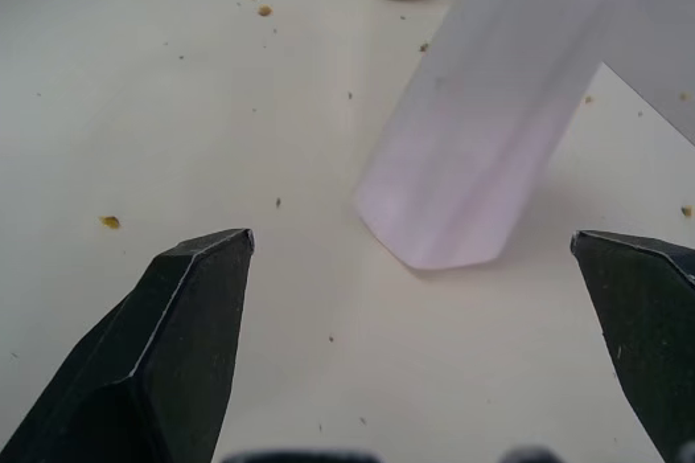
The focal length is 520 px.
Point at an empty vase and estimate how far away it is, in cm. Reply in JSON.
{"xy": [498, 102], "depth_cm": 16.9}
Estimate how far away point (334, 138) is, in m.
0.280
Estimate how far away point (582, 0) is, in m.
0.144
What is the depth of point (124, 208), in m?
0.230
